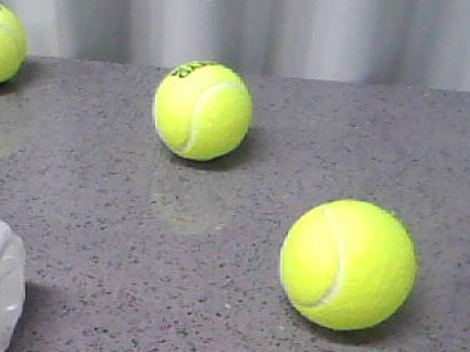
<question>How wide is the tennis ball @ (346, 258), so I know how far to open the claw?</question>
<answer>66 mm</answer>
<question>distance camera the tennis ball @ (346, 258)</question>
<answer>353 mm</answer>
